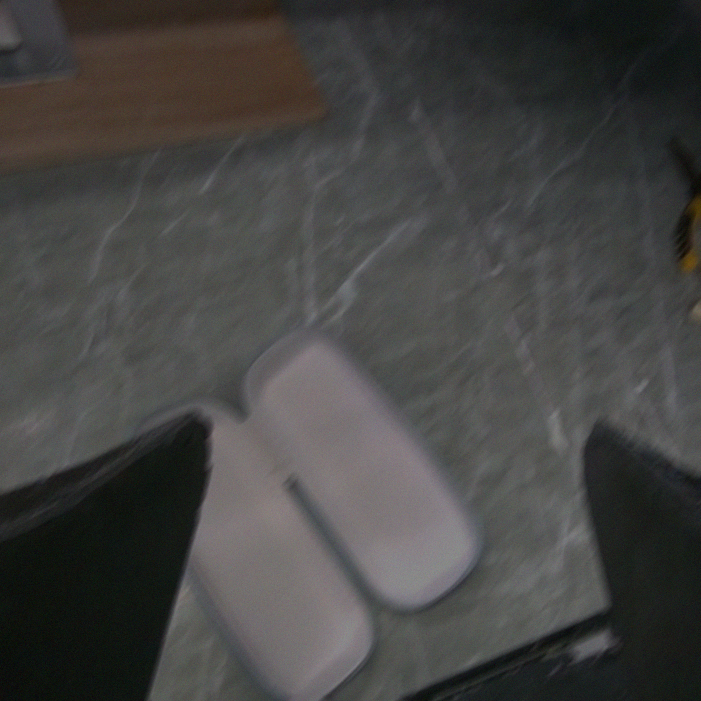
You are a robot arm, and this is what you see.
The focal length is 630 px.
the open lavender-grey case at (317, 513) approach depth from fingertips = 0.087 metres
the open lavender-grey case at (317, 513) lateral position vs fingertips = 0.059 metres left
